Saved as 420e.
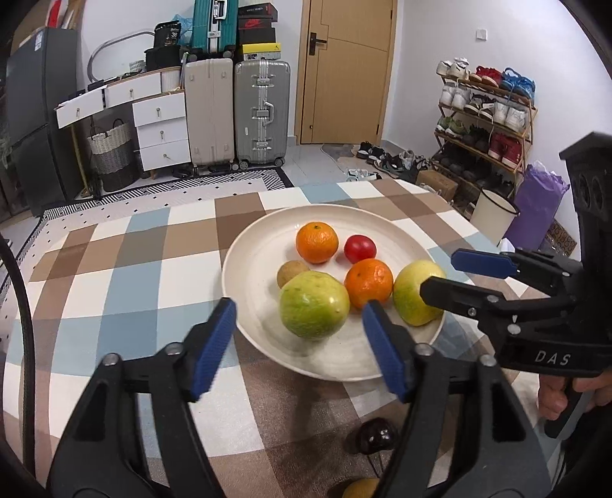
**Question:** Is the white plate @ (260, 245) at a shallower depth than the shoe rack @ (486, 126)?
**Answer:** Yes.

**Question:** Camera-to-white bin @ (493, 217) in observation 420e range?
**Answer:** 85.1 cm.

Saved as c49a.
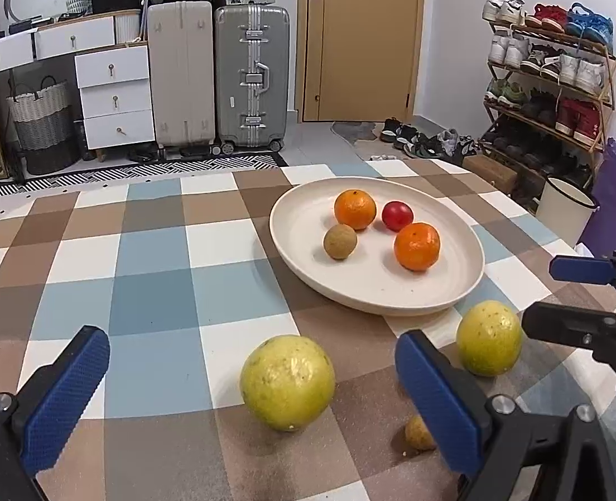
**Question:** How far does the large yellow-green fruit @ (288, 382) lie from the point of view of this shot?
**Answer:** 15.1 cm.

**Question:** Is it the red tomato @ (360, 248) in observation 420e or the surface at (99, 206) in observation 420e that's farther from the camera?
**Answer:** The surface at (99, 206) in observation 420e.

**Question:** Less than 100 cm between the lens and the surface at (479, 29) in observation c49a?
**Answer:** No.

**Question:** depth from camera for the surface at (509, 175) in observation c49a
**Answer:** 136.3 cm.

